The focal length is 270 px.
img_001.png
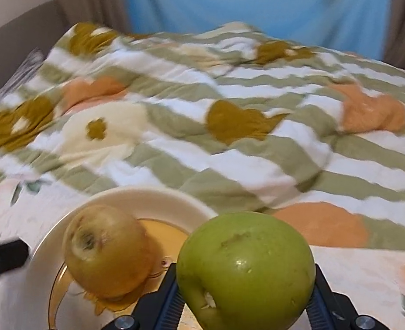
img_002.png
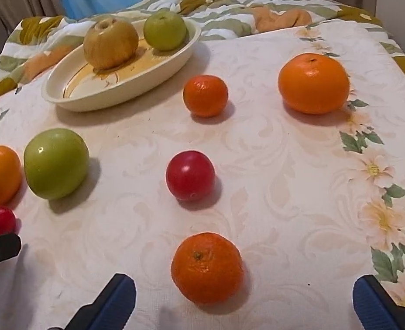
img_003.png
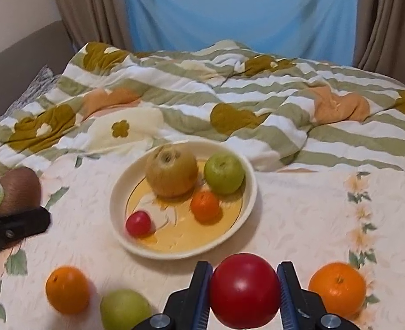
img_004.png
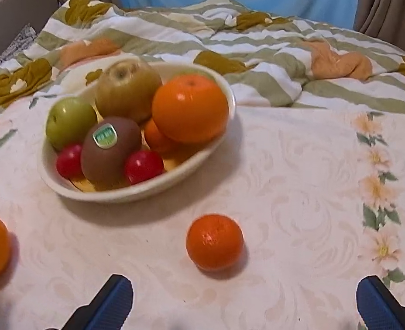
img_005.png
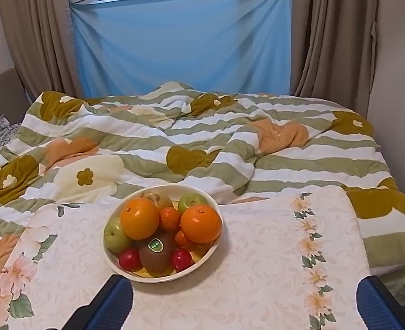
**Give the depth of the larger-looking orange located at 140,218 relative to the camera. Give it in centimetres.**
35 cm

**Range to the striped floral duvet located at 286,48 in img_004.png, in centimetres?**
68 cm

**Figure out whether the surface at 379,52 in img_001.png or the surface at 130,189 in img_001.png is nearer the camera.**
the surface at 130,189 in img_001.png

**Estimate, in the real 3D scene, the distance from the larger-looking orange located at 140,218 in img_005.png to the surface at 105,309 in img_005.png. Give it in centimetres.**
28 cm

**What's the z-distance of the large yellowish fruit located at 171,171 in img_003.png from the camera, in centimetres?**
34 cm

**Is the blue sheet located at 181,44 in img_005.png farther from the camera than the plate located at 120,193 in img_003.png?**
yes

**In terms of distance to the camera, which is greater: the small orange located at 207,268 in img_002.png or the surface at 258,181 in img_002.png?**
the surface at 258,181 in img_002.png

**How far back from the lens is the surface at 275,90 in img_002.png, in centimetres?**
24 cm

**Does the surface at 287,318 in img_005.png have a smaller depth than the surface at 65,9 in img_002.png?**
yes

